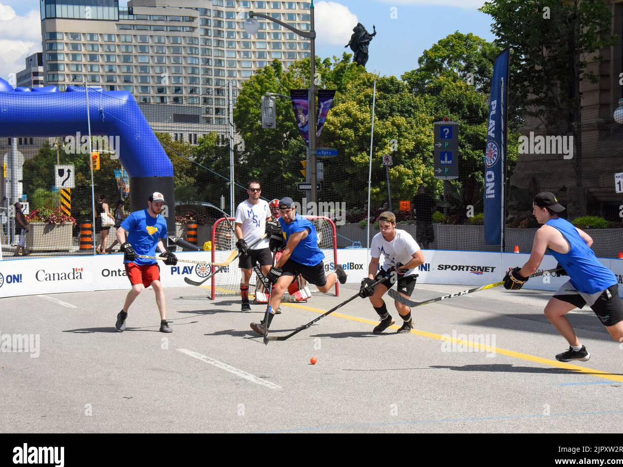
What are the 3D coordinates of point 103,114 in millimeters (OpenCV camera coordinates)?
(-6089, -3487, 22920)

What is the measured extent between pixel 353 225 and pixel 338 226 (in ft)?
2.23

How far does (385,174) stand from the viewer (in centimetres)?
3670

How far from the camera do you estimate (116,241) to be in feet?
95.8

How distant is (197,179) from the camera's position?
42029 millimetres

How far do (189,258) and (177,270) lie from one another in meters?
0.39

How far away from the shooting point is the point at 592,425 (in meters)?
5.99

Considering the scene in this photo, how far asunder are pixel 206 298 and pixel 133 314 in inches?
103

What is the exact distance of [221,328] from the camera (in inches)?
458

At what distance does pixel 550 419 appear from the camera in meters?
6.16

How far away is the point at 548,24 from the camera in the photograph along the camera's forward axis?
27276mm

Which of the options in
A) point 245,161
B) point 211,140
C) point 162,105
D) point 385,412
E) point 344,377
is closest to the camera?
point 385,412

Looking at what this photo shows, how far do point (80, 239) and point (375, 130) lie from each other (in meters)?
14.5

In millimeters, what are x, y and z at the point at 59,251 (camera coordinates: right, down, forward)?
(-10078, 702, 31351)

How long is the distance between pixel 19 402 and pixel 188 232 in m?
27.1

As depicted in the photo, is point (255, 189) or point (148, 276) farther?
point (255, 189)

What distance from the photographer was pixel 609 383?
7504 millimetres

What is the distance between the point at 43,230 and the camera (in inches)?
1260

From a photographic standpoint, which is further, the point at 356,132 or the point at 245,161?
the point at 245,161

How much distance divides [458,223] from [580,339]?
57.8 feet

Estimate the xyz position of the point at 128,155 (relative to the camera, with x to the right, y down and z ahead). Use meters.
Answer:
(-5.53, -2.34, 23.62)

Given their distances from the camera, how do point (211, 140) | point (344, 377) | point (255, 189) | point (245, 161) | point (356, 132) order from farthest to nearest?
point (211, 140)
point (245, 161)
point (356, 132)
point (255, 189)
point (344, 377)

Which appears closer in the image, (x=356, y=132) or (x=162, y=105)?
(x=162, y=105)
